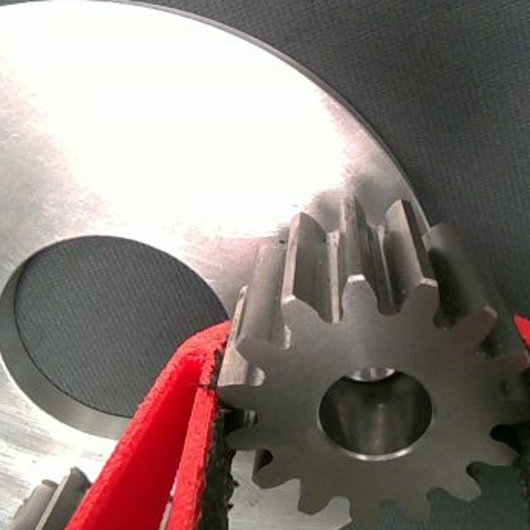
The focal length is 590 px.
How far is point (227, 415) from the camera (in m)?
0.079
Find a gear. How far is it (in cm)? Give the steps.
Position in the image: (372, 365)
Opposite edges: (224, 361), (529, 361)
Size in the image = 529 − 224 = 305 px
True size ≈ 3.9 cm
Depth = focal length × true size ÷ size in the image = 590 × 3.9 ÷ 305 = 7.5 cm
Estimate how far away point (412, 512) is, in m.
0.083
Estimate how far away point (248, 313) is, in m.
0.077
